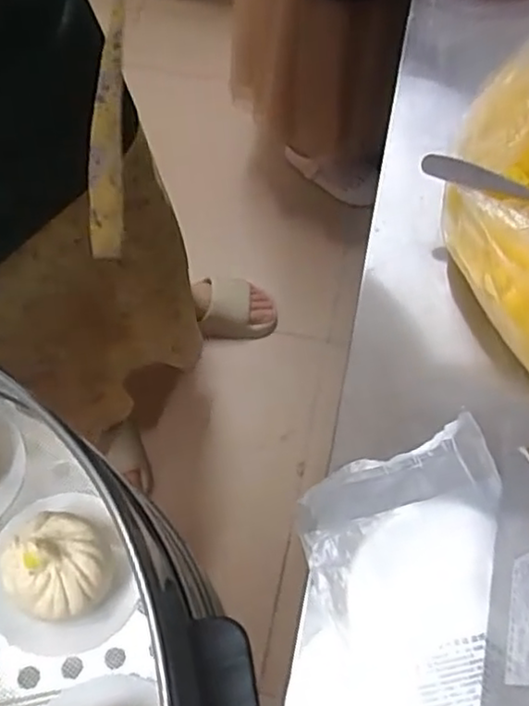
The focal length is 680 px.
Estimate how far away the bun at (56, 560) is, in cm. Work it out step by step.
Edge pixels: (0, 566), (113, 567)
True span ≈ 6.7 cm
Span in pixels = √((113 - 0)² + (567 - 566)²) = 113 px
Depth = focal length · true span / span in pixels = 680 · 6.7 / 113 = 40.3 cm
